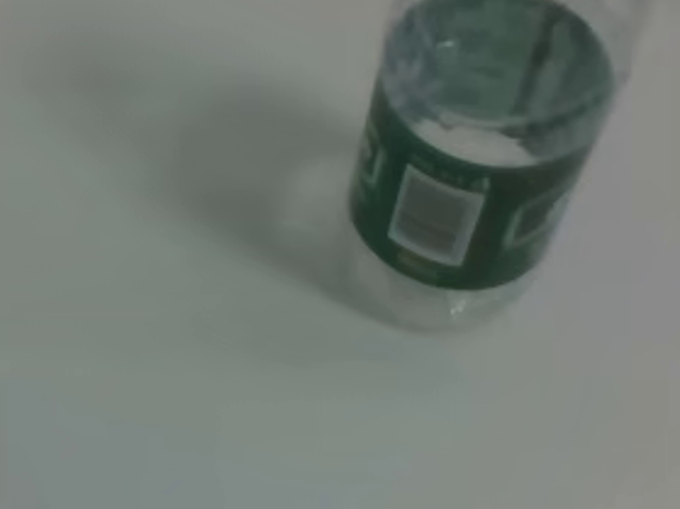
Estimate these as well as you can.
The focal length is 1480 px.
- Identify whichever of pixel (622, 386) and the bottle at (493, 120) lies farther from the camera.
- That would be pixel (622, 386).
